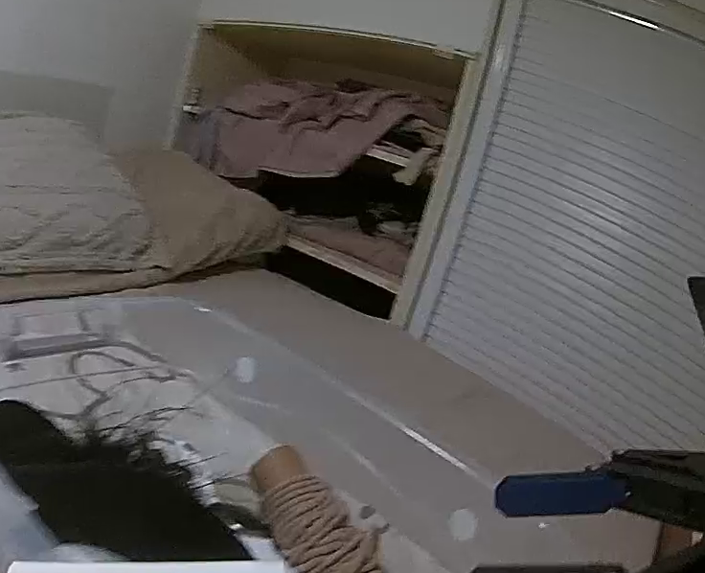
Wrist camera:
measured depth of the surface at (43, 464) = 28.6 cm.
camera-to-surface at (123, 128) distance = 145.1 cm.
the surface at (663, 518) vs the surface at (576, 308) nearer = The surface at (663, 518).
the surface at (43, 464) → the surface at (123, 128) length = 134.4 cm.
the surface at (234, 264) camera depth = 134.1 cm.
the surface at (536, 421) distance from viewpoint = 103.5 cm.
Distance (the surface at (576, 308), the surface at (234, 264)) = 75.0 cm.
